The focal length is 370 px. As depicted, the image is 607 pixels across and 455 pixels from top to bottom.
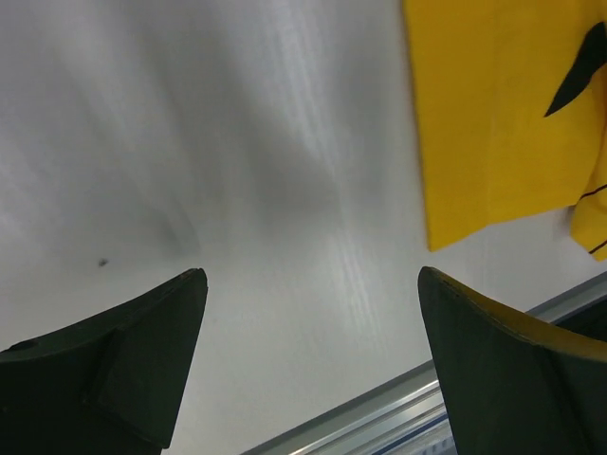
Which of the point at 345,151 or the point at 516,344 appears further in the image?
the point at 345,151

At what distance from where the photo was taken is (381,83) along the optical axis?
0.470ft

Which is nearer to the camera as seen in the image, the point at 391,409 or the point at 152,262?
the point at 152,262

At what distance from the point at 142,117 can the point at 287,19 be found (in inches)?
2.27

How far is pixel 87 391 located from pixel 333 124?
0.382 feet

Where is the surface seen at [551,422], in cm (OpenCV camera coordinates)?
(4.4, 3.5, 6.6)

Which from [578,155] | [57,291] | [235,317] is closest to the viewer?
[57,291]

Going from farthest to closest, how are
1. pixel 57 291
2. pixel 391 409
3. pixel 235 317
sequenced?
pixel 391 409, pixel 235 317, pixel 57 291

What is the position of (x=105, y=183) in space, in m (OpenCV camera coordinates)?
(-0.070, -0.016, 0.128)

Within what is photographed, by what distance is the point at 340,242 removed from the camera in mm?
178

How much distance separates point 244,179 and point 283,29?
0.055 m

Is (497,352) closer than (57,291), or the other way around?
(497,352)

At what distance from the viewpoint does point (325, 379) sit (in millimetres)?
238

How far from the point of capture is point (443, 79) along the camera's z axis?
153mm

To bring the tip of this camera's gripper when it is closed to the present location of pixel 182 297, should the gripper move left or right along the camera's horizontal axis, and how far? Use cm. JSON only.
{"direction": "left", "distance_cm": 4.3}

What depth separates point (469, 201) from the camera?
7.63 inches

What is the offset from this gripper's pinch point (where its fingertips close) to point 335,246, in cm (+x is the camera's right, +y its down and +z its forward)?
(1.2, -1.0, 2.9)

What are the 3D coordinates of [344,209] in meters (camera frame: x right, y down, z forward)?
(0.016, -0.009, 0.167)

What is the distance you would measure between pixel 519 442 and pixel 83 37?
0.494 feet

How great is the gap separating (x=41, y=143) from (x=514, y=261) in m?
0.260

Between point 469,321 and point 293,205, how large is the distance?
84mm

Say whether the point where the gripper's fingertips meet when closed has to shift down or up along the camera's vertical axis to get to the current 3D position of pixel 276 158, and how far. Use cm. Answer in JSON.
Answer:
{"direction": "up", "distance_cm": 4.6}

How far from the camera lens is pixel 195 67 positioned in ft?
0.390

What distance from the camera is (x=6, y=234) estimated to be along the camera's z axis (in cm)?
12.5

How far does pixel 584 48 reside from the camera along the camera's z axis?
17.0cm

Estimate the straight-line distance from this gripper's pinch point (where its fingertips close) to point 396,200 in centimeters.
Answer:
5.9

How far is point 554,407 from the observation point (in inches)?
2.56
